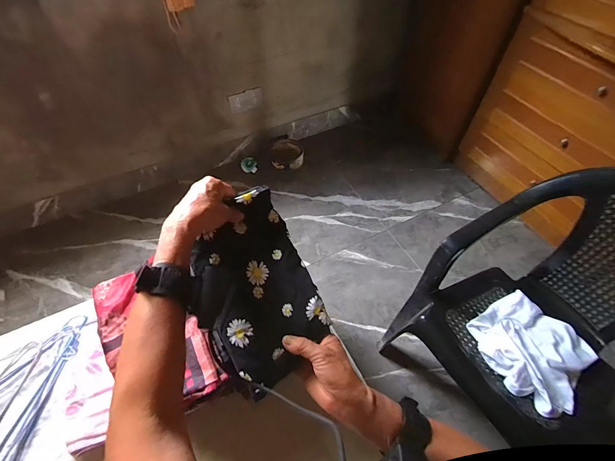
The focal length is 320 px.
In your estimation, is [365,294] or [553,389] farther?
[365,294]

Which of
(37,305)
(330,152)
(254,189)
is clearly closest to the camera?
(254,189)

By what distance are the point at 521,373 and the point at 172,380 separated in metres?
0.806

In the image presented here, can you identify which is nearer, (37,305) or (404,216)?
(37,305)

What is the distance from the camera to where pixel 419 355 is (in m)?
1.208

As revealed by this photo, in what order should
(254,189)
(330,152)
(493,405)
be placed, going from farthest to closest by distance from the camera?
(330,152) → (493,405) → (254,189)

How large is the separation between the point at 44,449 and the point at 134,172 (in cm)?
132.7

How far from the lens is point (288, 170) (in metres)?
1.952

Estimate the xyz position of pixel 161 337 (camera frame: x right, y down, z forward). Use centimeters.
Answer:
(-14.0, 10.3, 30.3)

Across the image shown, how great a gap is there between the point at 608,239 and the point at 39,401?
54.17 inches

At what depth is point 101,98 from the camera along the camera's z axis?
1.350m

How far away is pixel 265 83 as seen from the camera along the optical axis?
1750 millimetres

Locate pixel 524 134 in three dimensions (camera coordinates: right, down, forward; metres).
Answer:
(1.207, -0.531, 1.795)

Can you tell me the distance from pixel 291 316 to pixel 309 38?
171.6cm

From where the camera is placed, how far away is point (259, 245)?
47.3cm

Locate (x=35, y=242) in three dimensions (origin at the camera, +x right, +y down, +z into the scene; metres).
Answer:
(-1.287, 0.056, 1.489)

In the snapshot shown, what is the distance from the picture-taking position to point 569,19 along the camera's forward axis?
183.0cm

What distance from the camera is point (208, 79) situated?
152.9 cm

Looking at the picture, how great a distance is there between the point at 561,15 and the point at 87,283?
2825 millimetres

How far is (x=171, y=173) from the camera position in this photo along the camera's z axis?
5.718 feet

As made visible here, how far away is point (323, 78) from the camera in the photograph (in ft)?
6.547

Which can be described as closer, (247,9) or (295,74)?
(247,9)

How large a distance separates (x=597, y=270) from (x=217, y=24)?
1.608 m
